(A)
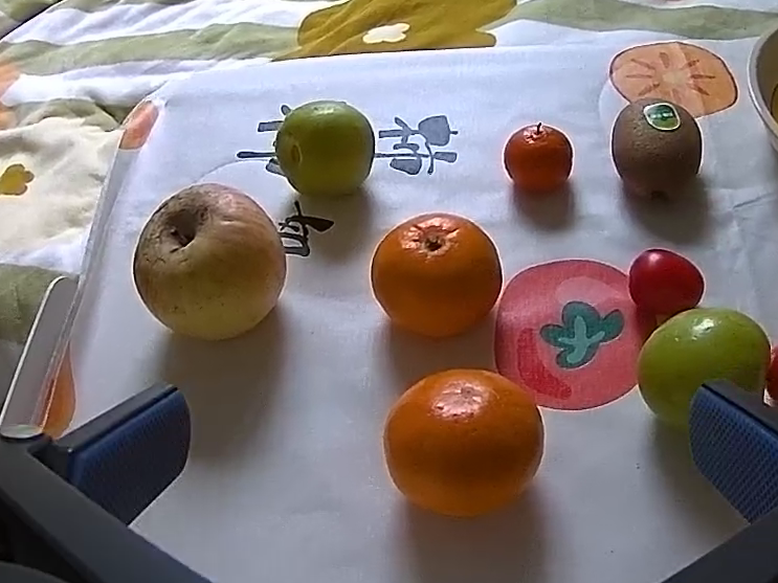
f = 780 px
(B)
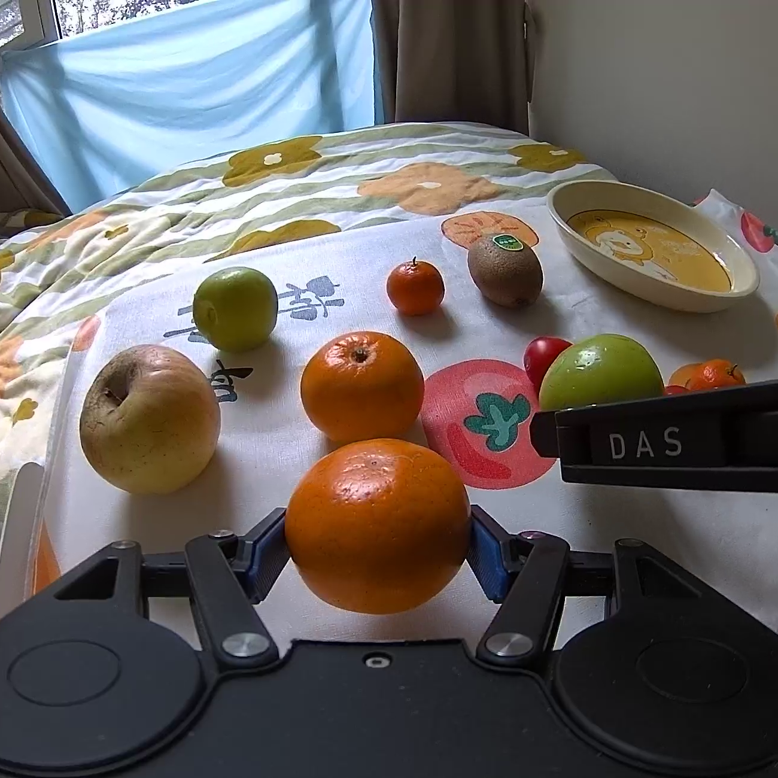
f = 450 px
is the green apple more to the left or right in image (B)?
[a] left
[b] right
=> a
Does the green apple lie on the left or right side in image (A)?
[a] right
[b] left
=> a
